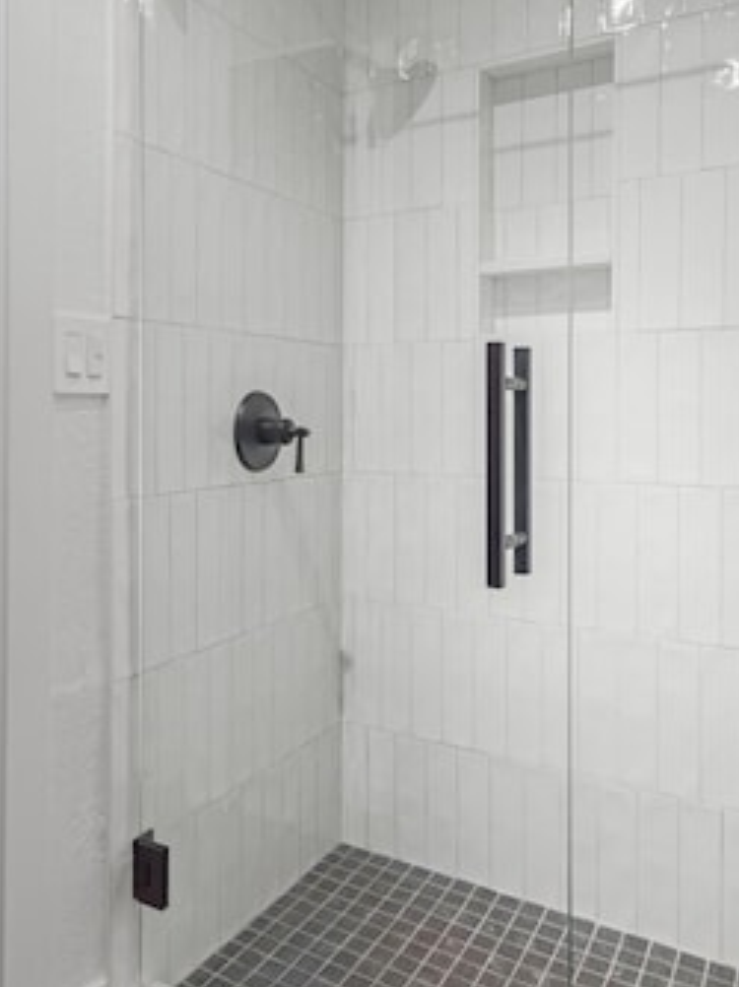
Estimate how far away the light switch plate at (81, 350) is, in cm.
136.5
